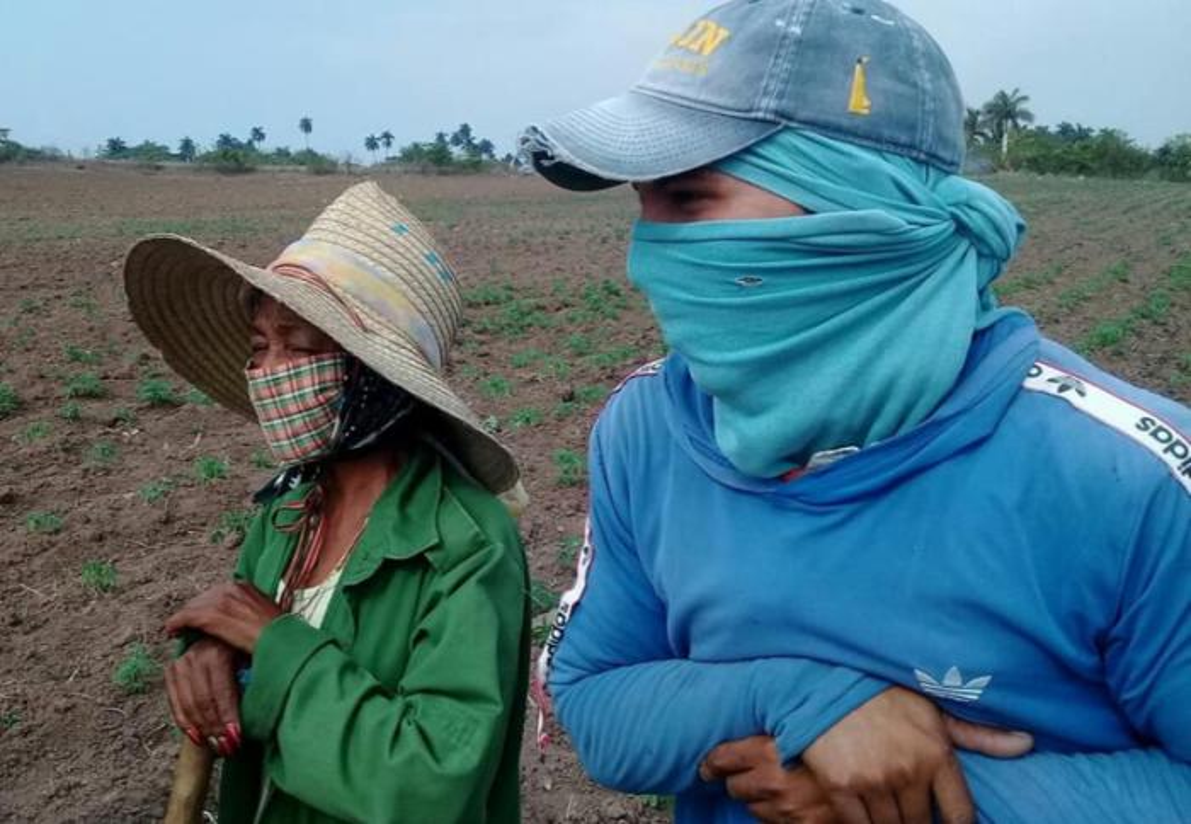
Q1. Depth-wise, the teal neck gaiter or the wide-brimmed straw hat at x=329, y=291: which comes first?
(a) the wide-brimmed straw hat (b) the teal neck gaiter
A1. b

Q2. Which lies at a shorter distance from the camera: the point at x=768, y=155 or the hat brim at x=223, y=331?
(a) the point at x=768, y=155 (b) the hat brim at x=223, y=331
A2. a

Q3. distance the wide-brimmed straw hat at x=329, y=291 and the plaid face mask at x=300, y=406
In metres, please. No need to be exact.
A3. 0.1 m

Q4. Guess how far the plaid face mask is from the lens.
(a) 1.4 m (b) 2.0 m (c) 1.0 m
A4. a

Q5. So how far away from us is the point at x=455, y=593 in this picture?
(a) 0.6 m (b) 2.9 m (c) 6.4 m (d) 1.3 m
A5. d

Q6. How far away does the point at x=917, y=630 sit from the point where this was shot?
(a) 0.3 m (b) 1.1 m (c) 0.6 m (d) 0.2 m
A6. b

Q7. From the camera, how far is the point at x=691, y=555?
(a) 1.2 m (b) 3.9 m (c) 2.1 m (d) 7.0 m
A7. a

